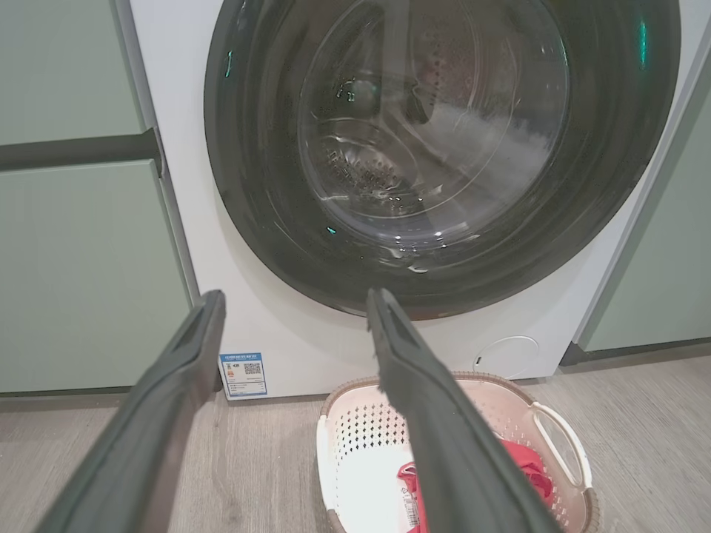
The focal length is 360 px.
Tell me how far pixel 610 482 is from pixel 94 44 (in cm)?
89.4

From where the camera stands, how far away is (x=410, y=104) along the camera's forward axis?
1.418 feet

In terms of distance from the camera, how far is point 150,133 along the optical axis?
37.9cm

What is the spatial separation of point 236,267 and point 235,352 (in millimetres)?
171

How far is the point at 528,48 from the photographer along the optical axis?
0.398 m

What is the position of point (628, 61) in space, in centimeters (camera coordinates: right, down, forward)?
(27.2, -20.5, 38.3)

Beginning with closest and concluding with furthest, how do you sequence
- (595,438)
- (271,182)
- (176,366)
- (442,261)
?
1. (176,366)
2. (271,182)
3. (442,261)
4. (595,438)

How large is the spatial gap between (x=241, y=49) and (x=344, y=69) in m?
0.117

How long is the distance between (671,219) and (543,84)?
31.4 cm

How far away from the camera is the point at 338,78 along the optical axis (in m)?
0.398

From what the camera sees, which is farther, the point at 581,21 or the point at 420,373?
the point at 581,21

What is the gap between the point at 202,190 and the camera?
16.59 inches

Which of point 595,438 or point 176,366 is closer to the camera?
point 176,366

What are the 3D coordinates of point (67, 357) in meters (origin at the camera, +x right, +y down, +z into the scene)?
(-0.472, 0.152, 0.540)

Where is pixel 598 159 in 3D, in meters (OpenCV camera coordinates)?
(0.273, -0.122, 0.441)

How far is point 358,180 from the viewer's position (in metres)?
0.479

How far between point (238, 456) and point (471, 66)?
25.96 inches

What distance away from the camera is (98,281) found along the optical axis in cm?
47.0

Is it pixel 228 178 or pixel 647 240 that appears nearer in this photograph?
pixel 228 178

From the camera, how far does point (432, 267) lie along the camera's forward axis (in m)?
0.503

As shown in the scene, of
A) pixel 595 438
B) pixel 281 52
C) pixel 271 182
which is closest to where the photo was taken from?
pixel 281 52

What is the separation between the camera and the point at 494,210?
0.511 meters

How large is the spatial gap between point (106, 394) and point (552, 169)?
0.863 m
